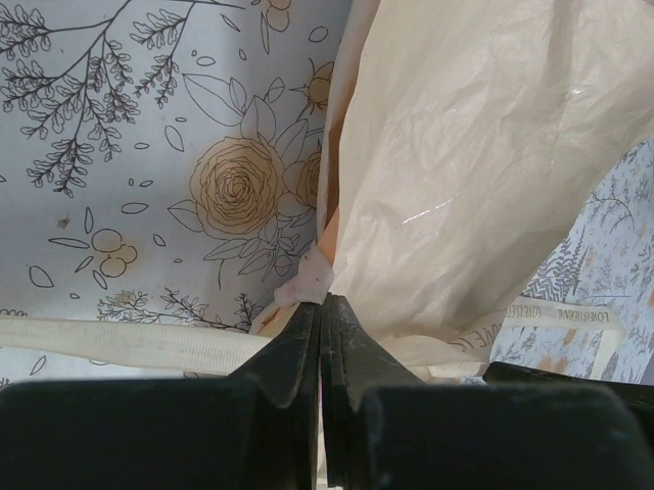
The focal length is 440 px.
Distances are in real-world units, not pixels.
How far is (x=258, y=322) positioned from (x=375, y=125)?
0.098m

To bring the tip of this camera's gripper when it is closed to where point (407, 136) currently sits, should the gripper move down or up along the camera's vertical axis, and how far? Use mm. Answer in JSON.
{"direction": "up", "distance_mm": 62}

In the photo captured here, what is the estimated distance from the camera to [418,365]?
18.7cm

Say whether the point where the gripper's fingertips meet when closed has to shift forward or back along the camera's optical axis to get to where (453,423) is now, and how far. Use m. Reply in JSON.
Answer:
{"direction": "back", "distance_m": 0.118}

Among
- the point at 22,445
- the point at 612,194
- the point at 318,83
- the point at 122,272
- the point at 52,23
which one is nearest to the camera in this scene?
the point at 22,445

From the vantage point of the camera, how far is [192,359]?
0.168 metres

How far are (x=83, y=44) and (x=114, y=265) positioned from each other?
0.233ft

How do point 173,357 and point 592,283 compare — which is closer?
point 173,357

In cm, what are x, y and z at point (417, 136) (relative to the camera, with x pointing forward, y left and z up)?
(17.1, -3.5, 4.2)

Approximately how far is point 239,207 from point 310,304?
65 mm

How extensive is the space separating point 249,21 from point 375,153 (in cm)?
6.5

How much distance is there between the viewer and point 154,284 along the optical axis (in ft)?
0.540

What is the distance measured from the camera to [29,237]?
137 millimetres

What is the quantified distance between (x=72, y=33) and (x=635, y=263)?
553mm

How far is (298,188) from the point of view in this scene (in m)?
0.190

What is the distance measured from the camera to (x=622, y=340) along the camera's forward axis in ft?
1.759

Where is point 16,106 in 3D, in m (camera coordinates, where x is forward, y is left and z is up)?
(0.126, 0.089, 0.040)

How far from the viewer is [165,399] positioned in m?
0.032

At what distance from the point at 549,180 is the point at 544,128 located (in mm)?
22

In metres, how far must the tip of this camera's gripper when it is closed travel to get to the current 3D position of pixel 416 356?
0.057

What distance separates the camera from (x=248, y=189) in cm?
17.6

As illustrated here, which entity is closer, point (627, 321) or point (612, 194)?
point (612, 194)

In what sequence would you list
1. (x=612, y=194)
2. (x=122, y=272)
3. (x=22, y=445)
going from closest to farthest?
1. (x=22, y=445)
2. (x=122, y=272)
3. (x=612, y=194)

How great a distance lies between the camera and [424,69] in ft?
0.539

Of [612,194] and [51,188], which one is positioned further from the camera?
[612,194]

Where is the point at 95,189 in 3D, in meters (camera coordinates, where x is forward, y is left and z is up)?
(0.144, 0.075, 0.018)

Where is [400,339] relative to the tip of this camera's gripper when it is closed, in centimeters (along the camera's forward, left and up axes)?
(3.6, -3.1, -2.0)
